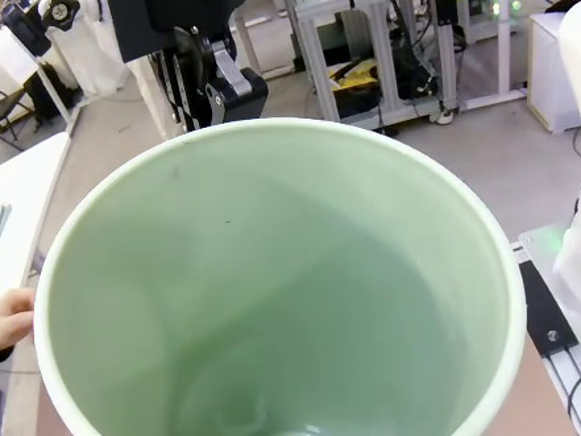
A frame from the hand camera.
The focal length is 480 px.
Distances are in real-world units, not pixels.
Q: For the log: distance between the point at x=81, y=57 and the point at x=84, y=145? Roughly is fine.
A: 79 cm.
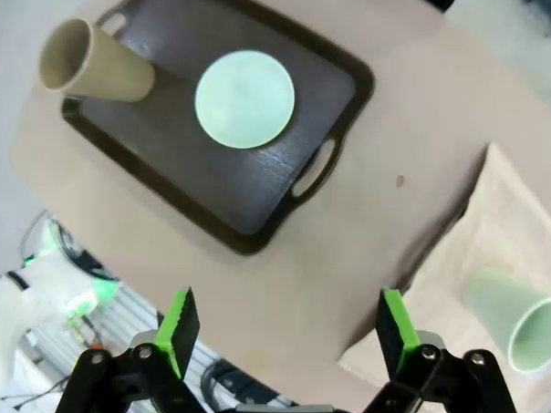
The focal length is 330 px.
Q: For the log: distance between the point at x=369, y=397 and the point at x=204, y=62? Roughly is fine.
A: 55 cm.
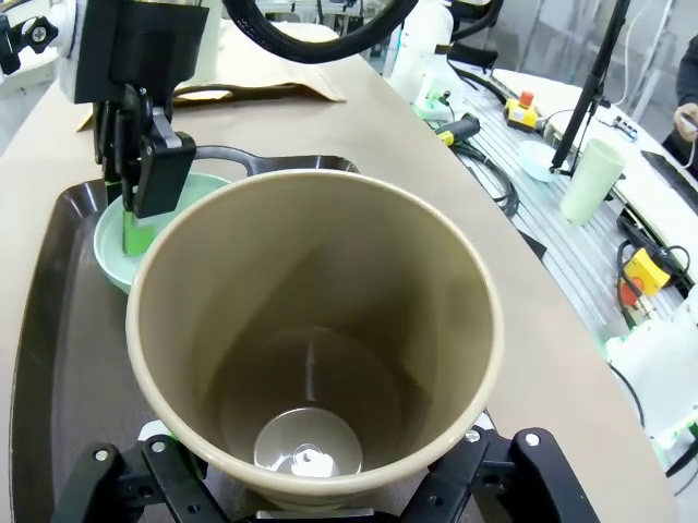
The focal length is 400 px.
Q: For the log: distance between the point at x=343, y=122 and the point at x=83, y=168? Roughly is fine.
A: 33 cm.
